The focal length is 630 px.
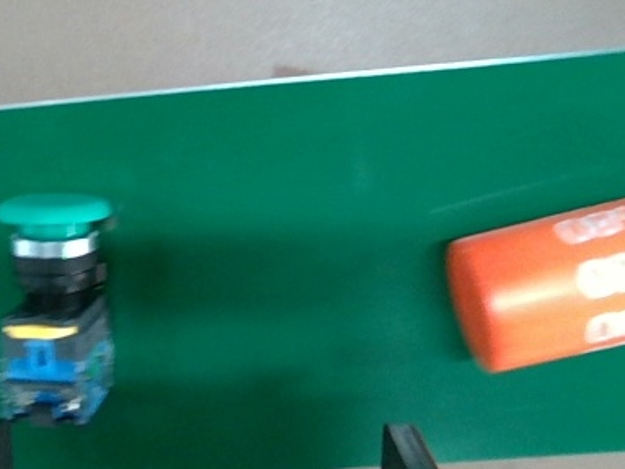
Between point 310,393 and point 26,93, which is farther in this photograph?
point 26,93

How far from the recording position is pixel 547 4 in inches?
11.56

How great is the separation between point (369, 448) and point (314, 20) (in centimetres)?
18.6

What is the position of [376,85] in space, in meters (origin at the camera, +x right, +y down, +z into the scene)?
(0.022, -0.053, 0.227)

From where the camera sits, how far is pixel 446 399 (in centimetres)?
24.6

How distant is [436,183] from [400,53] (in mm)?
89

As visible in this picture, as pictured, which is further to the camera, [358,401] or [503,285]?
[358,401]

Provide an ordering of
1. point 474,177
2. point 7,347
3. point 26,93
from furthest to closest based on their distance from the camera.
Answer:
point 26,93, point 474,177, point 7,347

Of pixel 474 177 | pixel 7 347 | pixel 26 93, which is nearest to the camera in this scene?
pixel 7 347

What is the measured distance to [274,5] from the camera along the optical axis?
288 mm

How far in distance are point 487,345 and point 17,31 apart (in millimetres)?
247

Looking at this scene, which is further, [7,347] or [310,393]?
[310,393]

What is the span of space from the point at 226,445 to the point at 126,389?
0.144 ft

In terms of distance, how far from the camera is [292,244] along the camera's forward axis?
0.234 meters

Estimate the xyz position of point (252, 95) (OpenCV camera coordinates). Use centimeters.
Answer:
(-2.2, -5.0, 22.4)

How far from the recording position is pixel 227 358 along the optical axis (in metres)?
0.240

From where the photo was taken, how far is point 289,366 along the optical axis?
0.241 m

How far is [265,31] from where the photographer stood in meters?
0.289

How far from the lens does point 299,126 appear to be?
227 mm

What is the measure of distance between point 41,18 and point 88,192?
4.42 inches

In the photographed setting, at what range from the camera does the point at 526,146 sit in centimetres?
23.3

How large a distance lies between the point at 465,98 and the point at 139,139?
0.118 m

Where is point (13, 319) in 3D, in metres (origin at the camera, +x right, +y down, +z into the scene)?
(-0.103, 0.029, 0.208)
